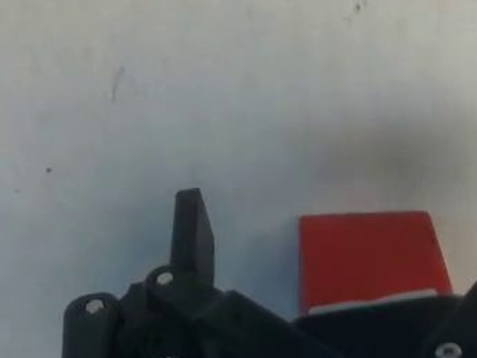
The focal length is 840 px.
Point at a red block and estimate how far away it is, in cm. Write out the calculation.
Location: (380, 255)
Edge pixels: (300, 265), (438, 245)
Span in the image = √((438 - 300)² + (265 - 245)²) = 139 px
Real span ≈ 4.9 cm
Distance from the camera = focal length · real span / span in the image = 840 · 4.9 / 139 = 29.6 cm
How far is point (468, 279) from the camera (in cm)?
33.4
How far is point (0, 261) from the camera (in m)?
0.327
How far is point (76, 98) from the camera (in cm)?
28.1
